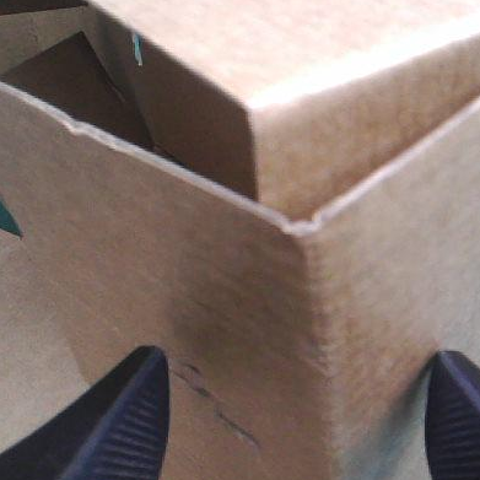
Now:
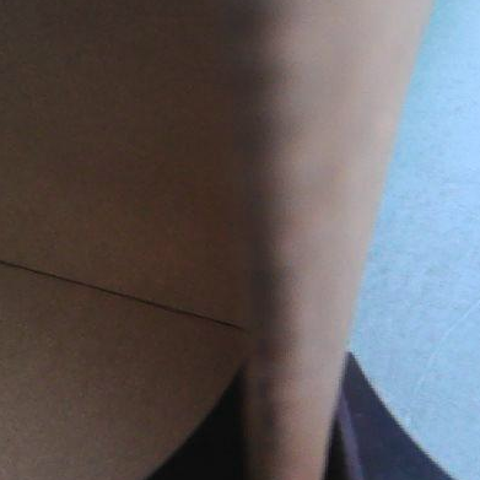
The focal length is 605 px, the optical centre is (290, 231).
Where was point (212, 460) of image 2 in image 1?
on the gripper
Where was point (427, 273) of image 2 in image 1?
out of view
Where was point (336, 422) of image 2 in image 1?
on the gripper
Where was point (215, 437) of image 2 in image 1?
on the gripper
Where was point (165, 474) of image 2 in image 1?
on the gripper
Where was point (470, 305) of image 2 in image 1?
out of view
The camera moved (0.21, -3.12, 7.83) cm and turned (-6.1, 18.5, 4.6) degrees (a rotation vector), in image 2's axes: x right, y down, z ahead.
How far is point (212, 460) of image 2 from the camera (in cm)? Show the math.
In image 1: it moves with the camera, so can't triangulate
Depth by eye ≈ 7.9 cm
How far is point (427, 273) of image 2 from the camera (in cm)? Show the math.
In image 1: out of view, so can't triangulate
Depth by eye ≈ 23.7 cm
